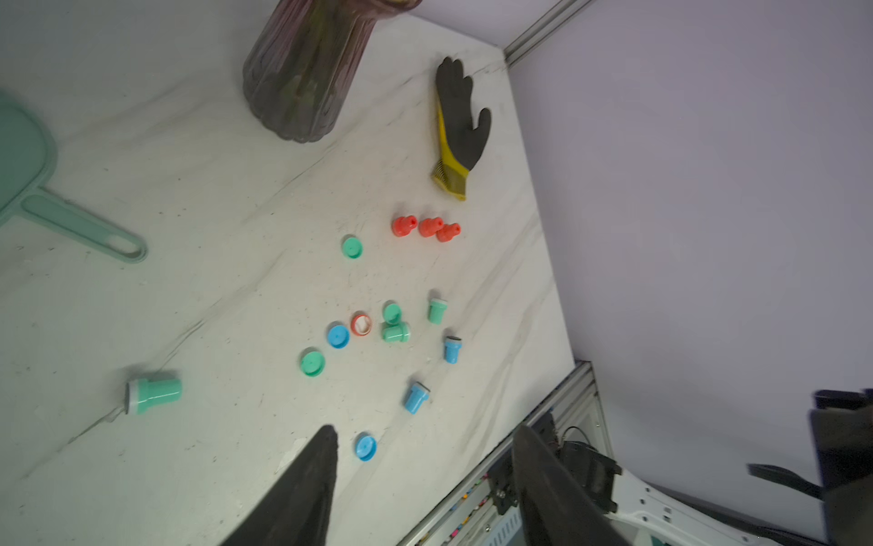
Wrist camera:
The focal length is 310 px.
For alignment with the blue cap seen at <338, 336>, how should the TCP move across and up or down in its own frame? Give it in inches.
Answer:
It's 4.4 in left and 5.9 in down in the gripper's frame.
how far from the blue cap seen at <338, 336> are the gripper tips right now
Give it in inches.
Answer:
Close to 11.9 in.
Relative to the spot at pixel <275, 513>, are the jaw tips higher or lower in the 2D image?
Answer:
The jaw tips are higher in the 2D image.
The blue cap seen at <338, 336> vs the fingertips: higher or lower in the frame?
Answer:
In the frame, the blue cap seen at <338, 336> appears higher than the fingertips.
